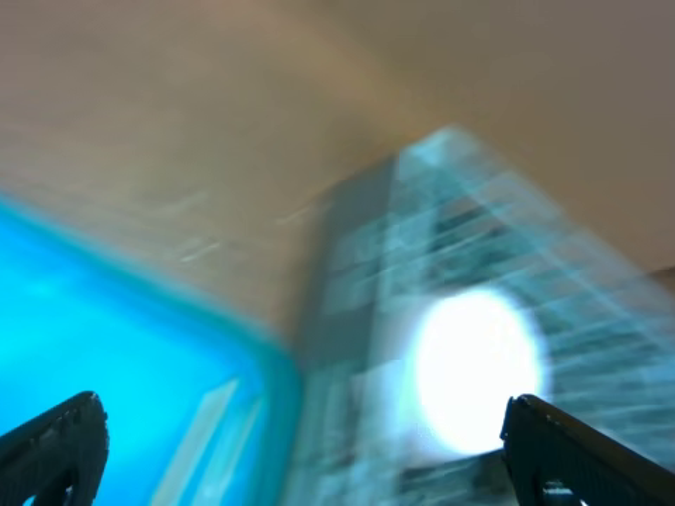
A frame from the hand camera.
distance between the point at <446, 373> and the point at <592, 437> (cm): 21.3
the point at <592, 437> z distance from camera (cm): 7.5
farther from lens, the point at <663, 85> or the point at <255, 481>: point at <663, 85>
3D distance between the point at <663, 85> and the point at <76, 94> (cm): 54.1
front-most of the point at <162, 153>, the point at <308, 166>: point at <162, 153>
